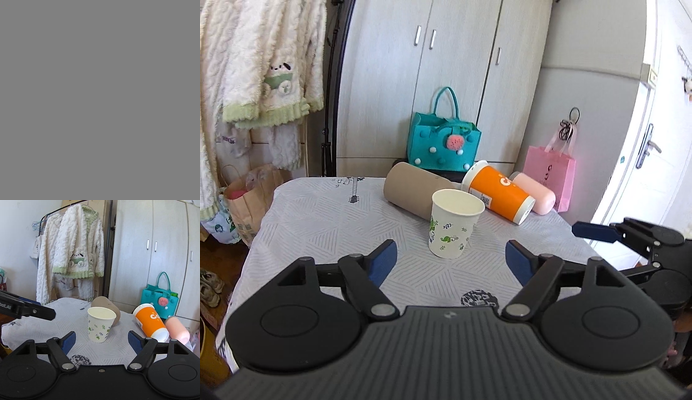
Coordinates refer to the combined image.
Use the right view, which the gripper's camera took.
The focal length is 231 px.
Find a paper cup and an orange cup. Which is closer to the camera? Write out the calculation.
Paper cup: at (454, 226), depth ≈ 28.3 cm
Orange cup: at (500, 195), depth ≈ 42.3 cm
Comparison: 28.3 < 42.3
Closer: paper cup
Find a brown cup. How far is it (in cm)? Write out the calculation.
Location: (412, 193)
Edge pixels: (411, 213), (428, 171)
Span in the image = sqrt((428 - 411)^2 + (213 - 171)^2) = 45 px
True span ≈ 7.4 cm
Depth = focal length * true span / span in the image = 231 * 7.4 / 45 = 38.0 cm
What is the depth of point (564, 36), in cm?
95.1
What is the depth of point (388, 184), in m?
0.371
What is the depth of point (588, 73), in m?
0.854
